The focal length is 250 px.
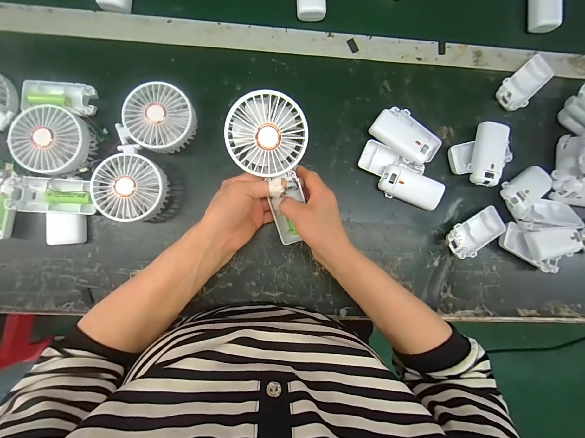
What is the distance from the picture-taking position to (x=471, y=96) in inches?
16.33

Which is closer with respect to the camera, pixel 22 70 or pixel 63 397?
pixel 63 397

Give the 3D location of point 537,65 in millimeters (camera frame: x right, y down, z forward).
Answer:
(396, -248, 406)

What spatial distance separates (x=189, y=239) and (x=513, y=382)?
1542 mm

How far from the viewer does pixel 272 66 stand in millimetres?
381

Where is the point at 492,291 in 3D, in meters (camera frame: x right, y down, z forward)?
(0.303, 0.111, 0.382)

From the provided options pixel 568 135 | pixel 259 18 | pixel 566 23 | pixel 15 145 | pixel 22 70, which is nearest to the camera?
pixel 15 145

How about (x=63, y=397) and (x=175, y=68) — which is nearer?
(x=63, y=397)

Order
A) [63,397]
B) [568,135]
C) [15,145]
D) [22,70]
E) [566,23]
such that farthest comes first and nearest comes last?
[566,23] > [568,135] > [22,70] > [15,145] > [63,397]

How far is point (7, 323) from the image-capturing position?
2.728 ft

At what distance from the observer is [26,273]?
0.346 meters

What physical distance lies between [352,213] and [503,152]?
24.8cm

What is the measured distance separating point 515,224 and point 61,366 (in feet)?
1.916

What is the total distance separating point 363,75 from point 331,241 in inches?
10.99

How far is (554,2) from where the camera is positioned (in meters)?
0.422

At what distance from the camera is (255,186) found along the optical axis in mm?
276

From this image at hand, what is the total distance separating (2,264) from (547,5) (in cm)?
92.9

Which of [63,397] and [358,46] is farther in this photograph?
[358,46]

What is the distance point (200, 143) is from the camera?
366mm

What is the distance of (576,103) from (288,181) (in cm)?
48.6

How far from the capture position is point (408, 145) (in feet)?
1.202

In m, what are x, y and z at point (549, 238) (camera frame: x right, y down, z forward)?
(0.390, 0.029, 0.382)

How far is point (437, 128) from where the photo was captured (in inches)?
15.71
